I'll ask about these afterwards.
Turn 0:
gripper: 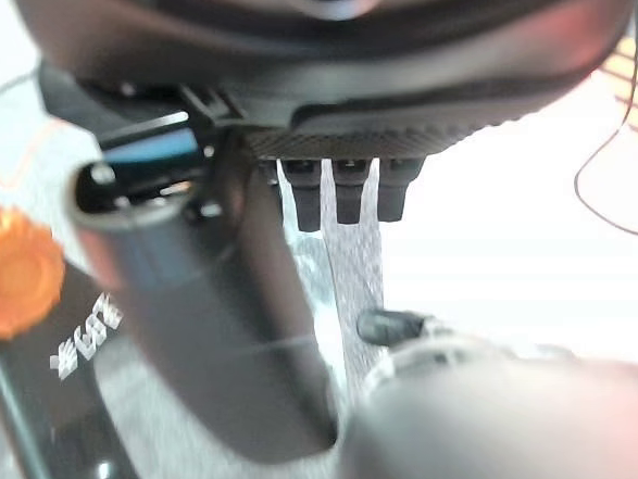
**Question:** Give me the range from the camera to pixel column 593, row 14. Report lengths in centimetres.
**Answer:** 3.9 centimetres

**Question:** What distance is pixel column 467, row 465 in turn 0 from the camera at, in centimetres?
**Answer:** 9.1 centimetres

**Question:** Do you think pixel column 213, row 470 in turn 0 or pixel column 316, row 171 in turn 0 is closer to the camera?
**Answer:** Pixel column 316, row 171 in turn 0

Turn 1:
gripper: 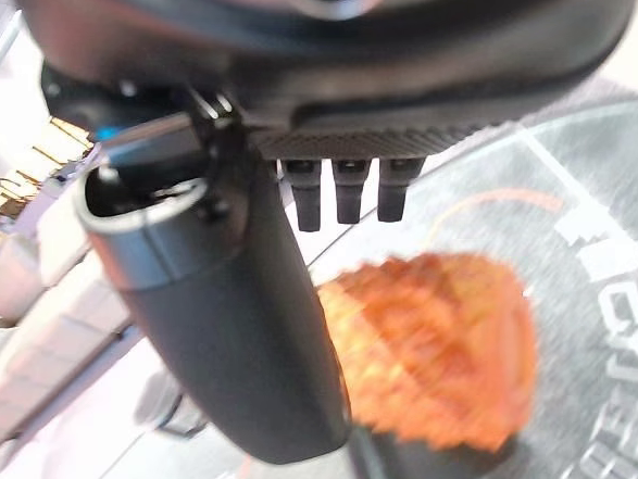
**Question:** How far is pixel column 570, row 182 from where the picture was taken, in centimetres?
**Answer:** 20.1 centimetres

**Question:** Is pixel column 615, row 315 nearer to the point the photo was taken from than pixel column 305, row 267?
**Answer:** Nope

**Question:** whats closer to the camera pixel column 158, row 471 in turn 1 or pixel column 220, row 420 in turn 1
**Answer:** Pixel column 220, row 420 in turn 1

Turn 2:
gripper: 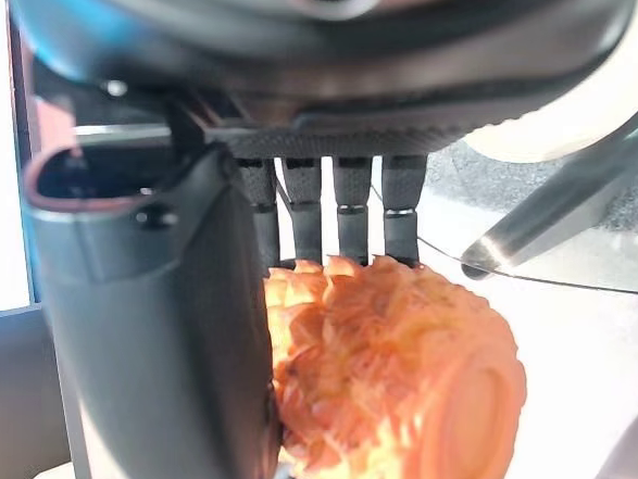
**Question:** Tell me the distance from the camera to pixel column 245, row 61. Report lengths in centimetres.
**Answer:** 4.4 centimetres

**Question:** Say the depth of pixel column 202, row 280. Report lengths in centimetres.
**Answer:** 4.7 centimetres

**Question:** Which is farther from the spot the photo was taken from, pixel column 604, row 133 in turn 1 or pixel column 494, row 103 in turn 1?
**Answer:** Pixel column 604, row 133 in turn 1

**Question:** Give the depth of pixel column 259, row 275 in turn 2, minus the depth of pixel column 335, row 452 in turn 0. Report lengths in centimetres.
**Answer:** -6.1 centimetres

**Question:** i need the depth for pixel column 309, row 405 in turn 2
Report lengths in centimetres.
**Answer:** 7.8 centimetres

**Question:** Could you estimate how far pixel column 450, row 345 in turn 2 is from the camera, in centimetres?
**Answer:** 8.4 centimetres

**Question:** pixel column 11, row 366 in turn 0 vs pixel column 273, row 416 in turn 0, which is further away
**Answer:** Pixel column 11, row 366 in turn 0

